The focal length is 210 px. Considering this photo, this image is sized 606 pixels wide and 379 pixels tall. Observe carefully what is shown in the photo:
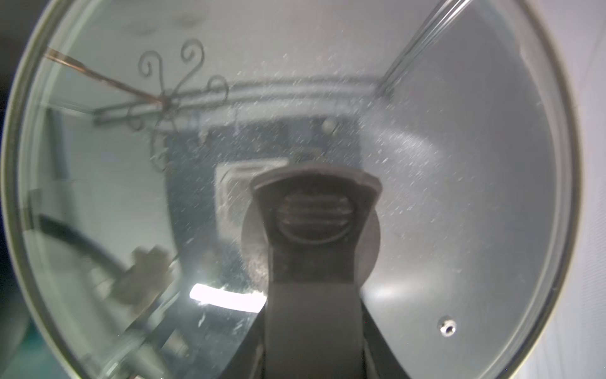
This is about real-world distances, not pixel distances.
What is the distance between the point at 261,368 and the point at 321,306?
0.080 feet

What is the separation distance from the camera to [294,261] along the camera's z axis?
70 millimetres

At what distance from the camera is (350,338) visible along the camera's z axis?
2.59 inches

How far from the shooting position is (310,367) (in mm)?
64

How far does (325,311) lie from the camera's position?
0.068 meters

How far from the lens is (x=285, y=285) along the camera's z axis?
0.232 feet

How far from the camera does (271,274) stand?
0.071 m

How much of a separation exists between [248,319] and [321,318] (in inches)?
5.17

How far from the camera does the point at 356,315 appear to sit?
0.068 metres

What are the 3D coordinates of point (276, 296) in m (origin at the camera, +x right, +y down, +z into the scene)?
(-0.010, 0.033, 0.070)

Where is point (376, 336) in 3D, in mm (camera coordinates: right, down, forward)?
(24, 47, 72)

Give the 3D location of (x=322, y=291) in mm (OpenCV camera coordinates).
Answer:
(5, 32, 70)

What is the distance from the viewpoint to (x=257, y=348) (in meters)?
0.067

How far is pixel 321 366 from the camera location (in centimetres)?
6.4

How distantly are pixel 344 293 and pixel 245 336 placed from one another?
1.41 inches
